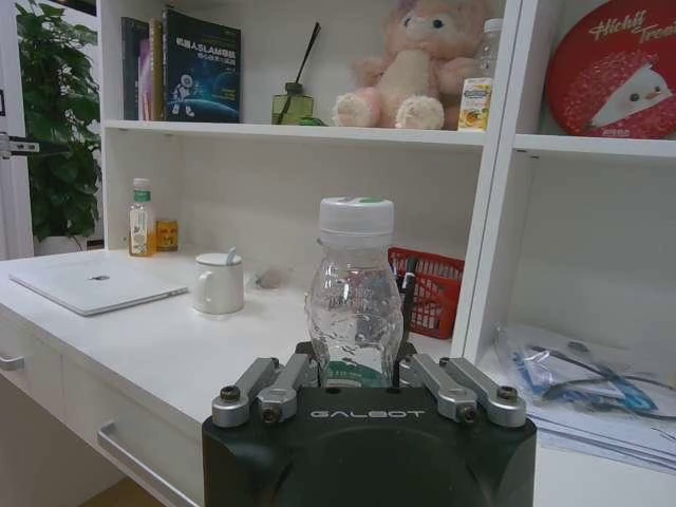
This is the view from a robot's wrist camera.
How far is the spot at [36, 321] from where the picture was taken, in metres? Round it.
~0.65 m
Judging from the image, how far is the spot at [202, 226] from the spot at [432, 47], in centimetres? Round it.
~83 cm
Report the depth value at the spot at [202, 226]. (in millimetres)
~1260 mm
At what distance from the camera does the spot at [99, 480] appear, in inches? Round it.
~51 in
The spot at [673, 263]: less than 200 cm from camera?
yes
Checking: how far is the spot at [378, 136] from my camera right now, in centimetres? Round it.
~64 cm
